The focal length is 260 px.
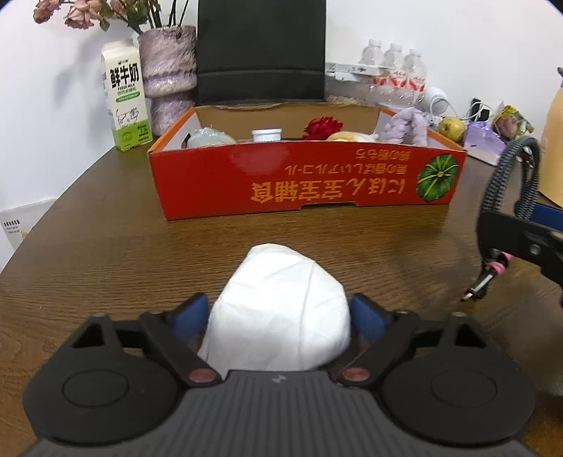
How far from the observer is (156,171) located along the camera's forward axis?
8.05 inches

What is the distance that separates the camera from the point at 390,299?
0.547 ft

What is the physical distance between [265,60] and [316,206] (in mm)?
367

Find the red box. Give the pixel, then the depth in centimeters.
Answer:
(253, 163), 21.4 centimeters

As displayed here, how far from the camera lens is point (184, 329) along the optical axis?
0.113 m

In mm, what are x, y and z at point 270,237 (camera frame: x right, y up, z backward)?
(-9, -3, -221)

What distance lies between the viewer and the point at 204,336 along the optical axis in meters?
0.137

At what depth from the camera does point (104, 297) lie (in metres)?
0.163

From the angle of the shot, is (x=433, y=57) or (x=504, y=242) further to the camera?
(x=433, y=57)

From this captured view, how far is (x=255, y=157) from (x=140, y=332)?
0.545 ft

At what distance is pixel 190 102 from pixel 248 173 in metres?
0.385

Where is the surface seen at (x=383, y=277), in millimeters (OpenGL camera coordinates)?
(76, -32, -183)

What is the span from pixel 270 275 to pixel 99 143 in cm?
70.2

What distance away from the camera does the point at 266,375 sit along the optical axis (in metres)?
0.060

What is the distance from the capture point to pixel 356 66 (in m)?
0.445

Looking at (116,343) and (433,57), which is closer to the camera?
(116,343)

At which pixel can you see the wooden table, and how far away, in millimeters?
(105,253), 203 millimeters

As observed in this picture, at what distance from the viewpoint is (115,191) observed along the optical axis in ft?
0.984
